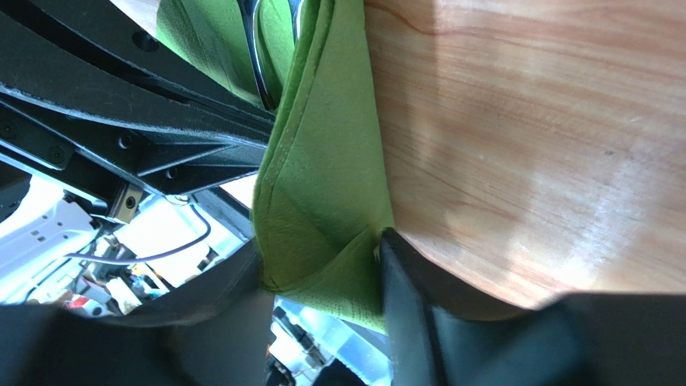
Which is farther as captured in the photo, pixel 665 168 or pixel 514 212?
pixel 514 212

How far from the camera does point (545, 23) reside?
0.079m

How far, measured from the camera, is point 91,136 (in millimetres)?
147

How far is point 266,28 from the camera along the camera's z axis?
0.464ft

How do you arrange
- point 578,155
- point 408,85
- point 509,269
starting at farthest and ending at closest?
point 509,269 > point 408,85 > point 578,155

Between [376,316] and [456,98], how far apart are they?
8.5cm

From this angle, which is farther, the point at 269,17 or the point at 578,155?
the point at 269,17

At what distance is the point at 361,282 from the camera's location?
140 millimetres

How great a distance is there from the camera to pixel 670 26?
6.7 centimetres

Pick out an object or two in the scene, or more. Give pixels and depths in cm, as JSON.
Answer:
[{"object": "napkin", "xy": [329, 180], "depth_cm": 12.3}]

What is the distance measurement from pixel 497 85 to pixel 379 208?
0.062m

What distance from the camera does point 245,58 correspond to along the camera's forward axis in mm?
168

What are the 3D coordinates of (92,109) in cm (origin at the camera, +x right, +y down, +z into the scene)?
(-8.5, -2.8, 12.7)

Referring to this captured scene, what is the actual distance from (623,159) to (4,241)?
0.553m

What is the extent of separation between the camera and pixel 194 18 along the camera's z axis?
0.575ft

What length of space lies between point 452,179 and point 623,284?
5.9 cm

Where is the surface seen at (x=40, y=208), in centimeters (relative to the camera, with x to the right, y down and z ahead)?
(-37.0, 1.9, 45.6)

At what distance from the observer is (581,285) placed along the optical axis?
13.2cm
